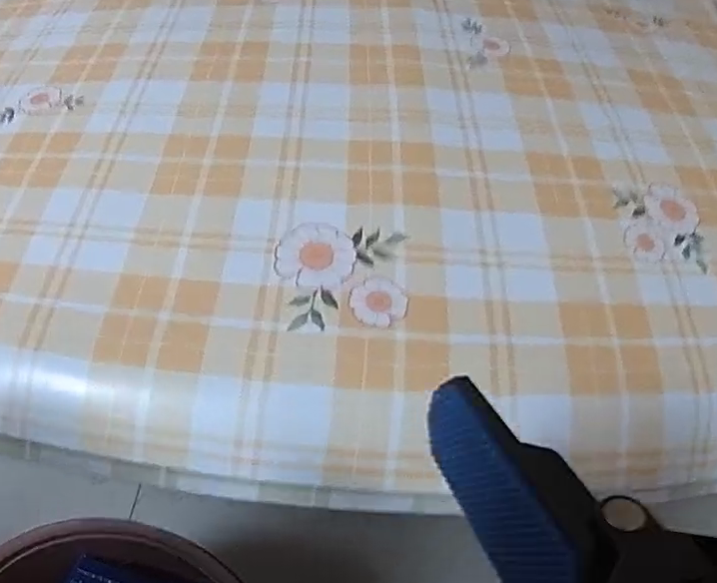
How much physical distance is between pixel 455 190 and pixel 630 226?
103mm

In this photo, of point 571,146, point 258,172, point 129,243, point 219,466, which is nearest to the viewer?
point 219,466

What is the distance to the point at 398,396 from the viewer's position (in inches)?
9.99

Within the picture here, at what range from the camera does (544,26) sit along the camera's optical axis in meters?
0.440

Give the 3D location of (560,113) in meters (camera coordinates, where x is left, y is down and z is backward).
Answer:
(-0.135, -0.107, -0.371)

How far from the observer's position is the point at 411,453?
0.248m

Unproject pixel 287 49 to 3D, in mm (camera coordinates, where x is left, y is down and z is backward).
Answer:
(44, -166, -399)

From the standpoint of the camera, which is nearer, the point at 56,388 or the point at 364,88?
the point at 56,388

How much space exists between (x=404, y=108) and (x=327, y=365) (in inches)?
7.10

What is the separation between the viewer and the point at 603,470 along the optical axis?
0.248 m

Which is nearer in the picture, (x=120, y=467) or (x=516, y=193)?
(x=120, y=467)

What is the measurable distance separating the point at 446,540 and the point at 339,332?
0.523 meters

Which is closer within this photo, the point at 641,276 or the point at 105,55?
the point at 641,276

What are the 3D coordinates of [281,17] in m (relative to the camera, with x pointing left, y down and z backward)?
(0.051, -0.203, -0.424)

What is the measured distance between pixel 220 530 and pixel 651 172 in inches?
23.08

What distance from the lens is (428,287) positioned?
288mm

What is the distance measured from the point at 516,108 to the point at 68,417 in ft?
1.021

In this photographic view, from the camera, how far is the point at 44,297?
26.7 centimetres

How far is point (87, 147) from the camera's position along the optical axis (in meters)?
0.330

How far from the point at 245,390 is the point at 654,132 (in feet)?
1.015

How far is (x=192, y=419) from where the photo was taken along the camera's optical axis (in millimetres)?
246

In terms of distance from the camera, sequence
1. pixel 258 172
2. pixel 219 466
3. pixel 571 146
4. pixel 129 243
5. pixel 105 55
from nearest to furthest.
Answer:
1. pixel 219 466
2. pixel 129 243
3. pixel 258 172
4. pixel 571 146
5. pixel 105 55

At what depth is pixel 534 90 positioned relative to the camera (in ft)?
1.264
